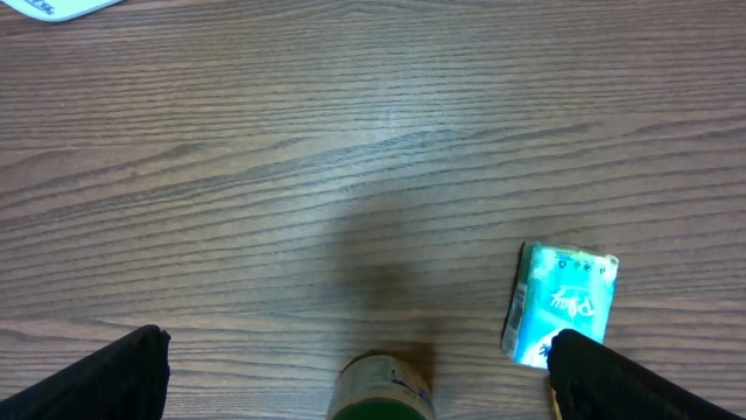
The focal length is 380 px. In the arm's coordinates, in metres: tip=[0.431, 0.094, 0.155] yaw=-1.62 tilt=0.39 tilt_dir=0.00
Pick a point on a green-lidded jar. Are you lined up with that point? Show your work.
Green-lidded jar: pixel (381, 391)
Going straight down, the gripper lands at: (375, 250)
Gap right in the picture: about 0.005 m
Gap up in the picture: about -0.066 m
Picture right, in the arm's axes = (cos(yaw), sin(yaw)) = (cos(-1.62), sin(-1.62)) = (-0.049, -0.999)
Picture up, in the arm's axes = (-sin(yaw), cos(yaw)) = (0.999, -0.049)
Move = gap right * picture right + gap up * picture up = 0.005 * (-0.049, -0.999) + (-0.066) * (0.999, -0.049) = (-0.066, -0.002) m
New position = tip + move = (0.431, 0.094) + (-0.066, -0.002) = (0.365, 0.092) m
Length of the move = sqrt((-0.066)^2 + (-0.002)^2) = 0.066 m
Lined up (within 0.02 m)? 0.066 >= 0.02, so no
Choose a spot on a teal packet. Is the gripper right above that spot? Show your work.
Teal packet: pixel (563, 295)
Going straight down, the gripper lands at: (375, 250)
Gap right in the picture: about 0.112 m
Gap up in the picture: about -0.021 m
Picture right, in the arm's axes = (cos(yaw), sin(yaw)) = (cos(-1.62), sin(-1.62)) = (-0.049, -0.999)
Picture up, in the arm's axes = (-sin(yaw), cos(yaw)) = (0.999, -0.049)
Move = gap right * picture right + gap up * picture up = 0.112 * (-0.049, -0.999) + (-0.021) * (0.999, -0.049) = (-0.026, -0.111) m
New position = tip + move = (0.431, 0.094) + (-0.026, -0.111) = (0.405, -0.017) m
Length of the move = sqrt((-0.026)^2 + (-0.111)^2) = 0.114 m
Lined up (within 0.02 m)? 0.114 >= 0.02, so no
